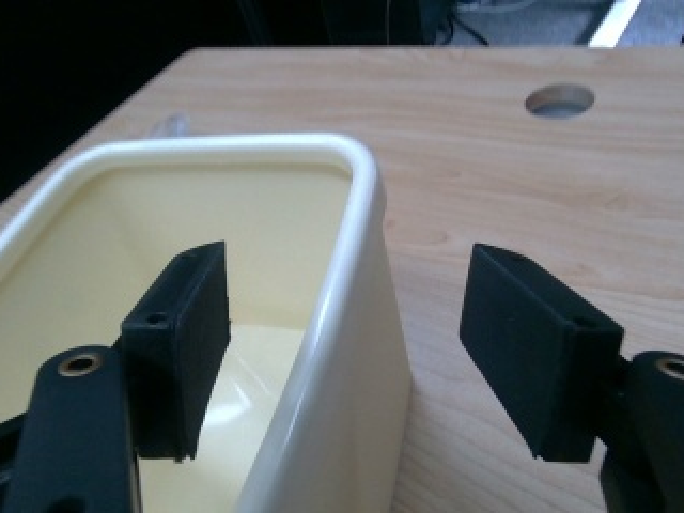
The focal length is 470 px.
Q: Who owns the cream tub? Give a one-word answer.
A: Unknown
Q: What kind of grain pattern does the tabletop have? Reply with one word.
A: Woodgrain
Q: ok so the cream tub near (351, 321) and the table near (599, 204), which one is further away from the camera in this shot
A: The table.
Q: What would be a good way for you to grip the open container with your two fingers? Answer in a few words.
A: Pinch its rim from both sides
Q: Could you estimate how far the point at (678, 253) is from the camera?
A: 275 mm.
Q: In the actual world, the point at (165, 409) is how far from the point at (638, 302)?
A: 266 mm.
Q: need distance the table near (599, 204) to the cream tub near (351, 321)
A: 258 mm.
